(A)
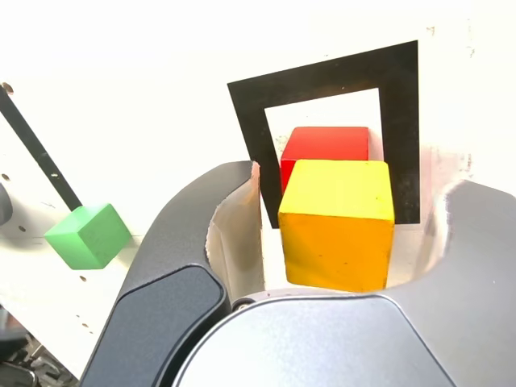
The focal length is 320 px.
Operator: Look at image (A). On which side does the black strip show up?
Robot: left
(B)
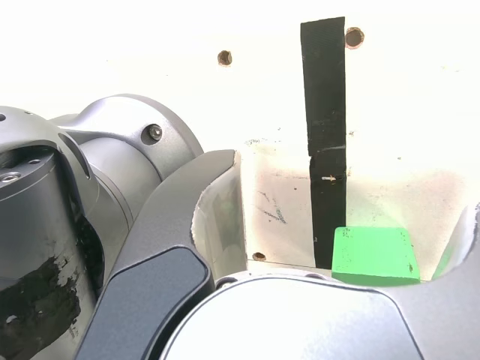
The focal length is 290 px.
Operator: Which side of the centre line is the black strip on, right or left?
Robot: right
